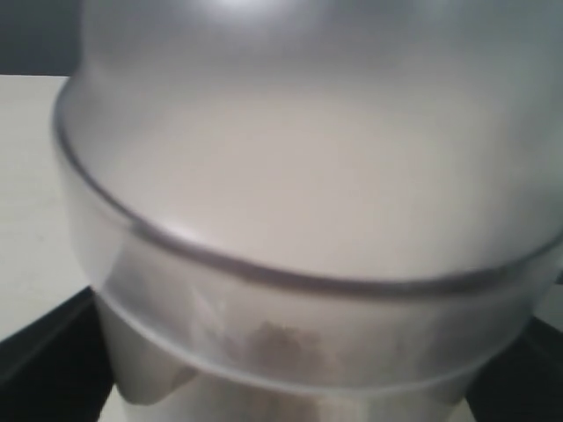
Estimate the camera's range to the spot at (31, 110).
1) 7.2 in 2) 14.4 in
2)
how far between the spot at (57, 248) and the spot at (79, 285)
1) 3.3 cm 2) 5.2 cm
1)
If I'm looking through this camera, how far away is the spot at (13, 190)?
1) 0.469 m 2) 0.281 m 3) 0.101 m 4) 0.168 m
2)
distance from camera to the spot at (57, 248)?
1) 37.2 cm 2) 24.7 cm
2)
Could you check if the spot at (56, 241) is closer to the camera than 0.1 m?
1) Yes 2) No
2)
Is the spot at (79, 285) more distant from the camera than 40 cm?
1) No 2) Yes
1)
